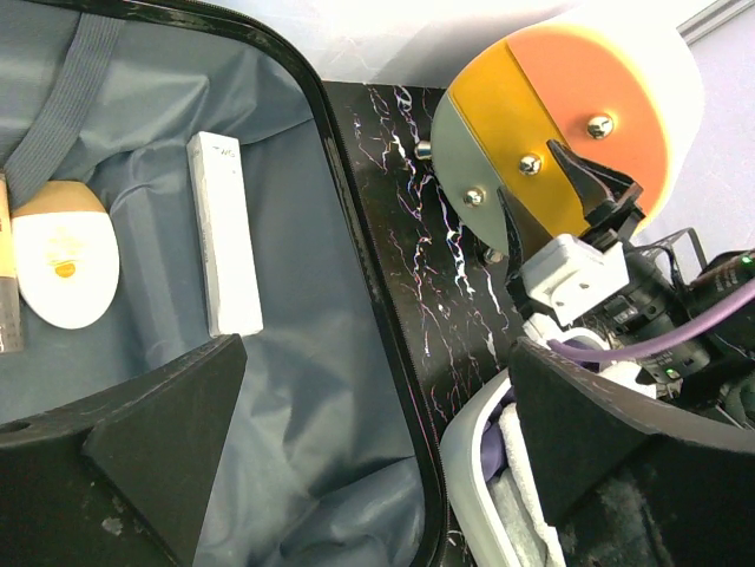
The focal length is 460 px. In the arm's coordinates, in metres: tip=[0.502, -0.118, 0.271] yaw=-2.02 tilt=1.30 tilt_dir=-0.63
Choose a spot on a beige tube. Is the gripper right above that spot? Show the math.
Beige tube: pixel (12, 339)
Spot straight below the gripper: (198, 413)
Gap right in the image ≈ -0.116 m
Gap up in the image ≈ 0.034 m
Image right, in the arm's axes = (cos(yaw), sin(yaw)) = (cos(-2.02), sin(-2.02)) = (-0.434, -0.901)
Image up, in the arm's axes = (-sin(yaw), cos(yaw)) = (0.901, -0.434)
Move = gap right * image right + gap up * image up = -0.116 * (-0.434, -0.901) + 0.034 * (0.901, -0.434) = (0.081, 0.090) m
Goal = tip + move = (0.502, -0.118) + (0.081, 0.090) = (0.583, -0.028) m
Length of the move = sqrt(0.081^2 + 0.090^2) = 0.121 m
Lined up (within 0.02 m)? 0.121 >= 0.02, so no
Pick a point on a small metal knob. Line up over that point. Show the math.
Small metal knob: pixel (602, 124)
Spot straight below the gripper: (198, 413)
Gap right in the image ≈ 0.252 m
Gap up in the image ≈ 0.241 m
Image right, in the arm's axes = (cos(yaw), sin(yaw)) = (cos(-2.02), sin(-2.02)) = (-0.434, -0.901)
Image up, in the arm's axes = (-sin(yaw), cos(yaw)) = (0.901, -0.434)
Move = gap right * image right + gap up * image up = 0.252 * (-0.434, -0.901) + 0.241 * (0.901, -0.434) = (0.108, -0.332) m
Goal = tip + move = (0.502, -0.118) + (0.108, -0.332) = (0.610, -0.450) m
Length of the move = sqrt(0.108^2 + (-0.332)^2) = 0.349 m
Lined up before the move (within 0.02 m)? 0.349 >= 0.02, so no
